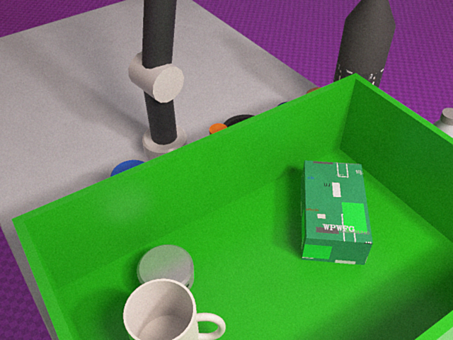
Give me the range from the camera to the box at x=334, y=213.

Around 28.4 in.

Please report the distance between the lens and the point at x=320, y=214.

Around 28.3 in.

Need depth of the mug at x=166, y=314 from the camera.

Around 26.0 in.

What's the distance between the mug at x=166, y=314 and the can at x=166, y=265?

Around 2.8 in.

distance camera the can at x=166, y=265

Around 27.0 in.

